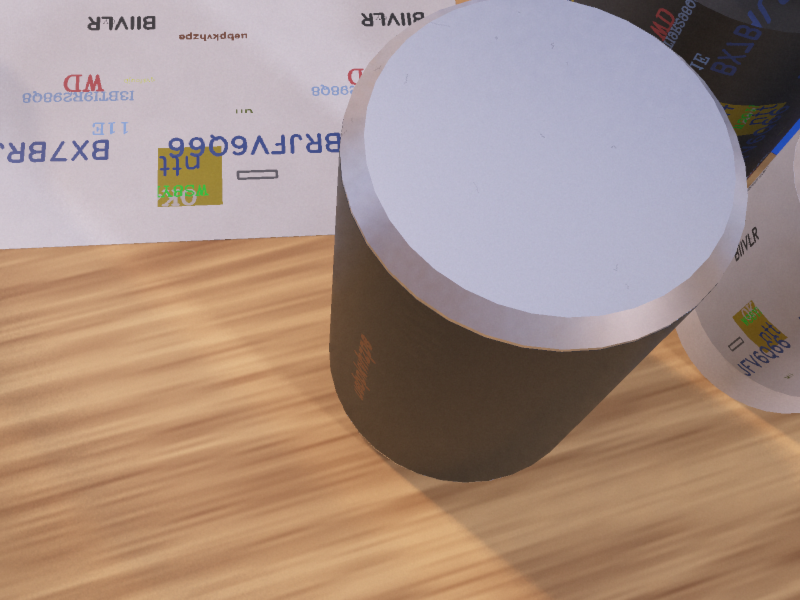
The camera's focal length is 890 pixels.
> So how far away from us is the can seen at [519, 228] in this picture?
1. 0.089 m 2. 0.054 m 3. 0.245 m 4. 0.148 m
4. 0.148 m
> Can you estimate how far point [47, 152] is from the can seen at [519, 228]?
1. 0.180 m 2. 0.351 m
1. 0.180 m
> Please determine whether point [448, 0] is closer to the camera than point [379, 76].
1. Yes 2. No
2. No
> Camera-to-point [343, 246] range?
1. 0.169 m 2. 0.103 m
1. 0.169 m
> Given point [93, 107] and point [509, 186], return the one closer to the camera.
1. point [93, 107] 2. point [509, 186]
2. point [509, 186]
> What's the distance from my viewpoint to point [23, 147]?
1. 0.028 m 2. 0.060 m 3. 0.270 m 4. 0.127 m
3. 0.270 m
